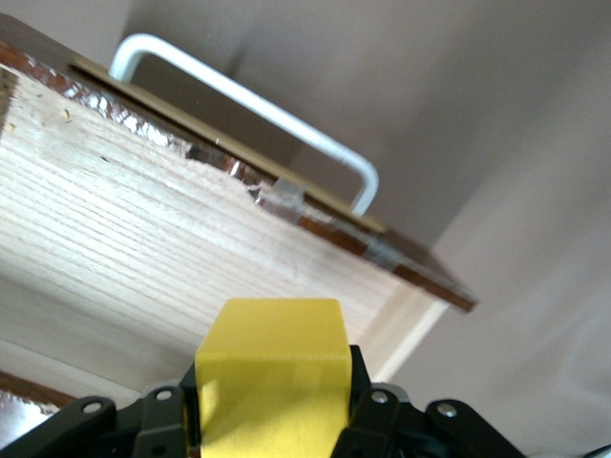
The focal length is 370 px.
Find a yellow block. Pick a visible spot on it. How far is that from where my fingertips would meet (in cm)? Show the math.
Where the fingertips would meet: pixel (283, 364), depth ≈ 16.4 cm
Yellow block: pixel (274, 363), depth ≈ 11.5 cm
Ahead = object depth − fingertip depth = 11.5 − 16.4 = -4.9 cm
Right of the fingertips ≈ 0.0 cm
Down from the fingertips ≈ -1.8 cm
Straight-line distance = √(ahead² + right² + down²) = √((-4.9)² + 0.0² + (-1.8)²) = 5.2 cm
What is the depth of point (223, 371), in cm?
11.6
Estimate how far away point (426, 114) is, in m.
0.34
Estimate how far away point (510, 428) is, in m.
0.51
